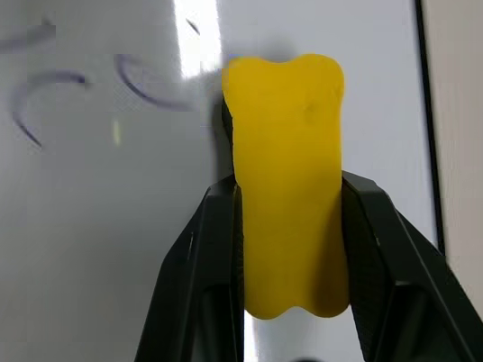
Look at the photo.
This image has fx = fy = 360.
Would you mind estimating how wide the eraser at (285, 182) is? 2.5 centimetres.
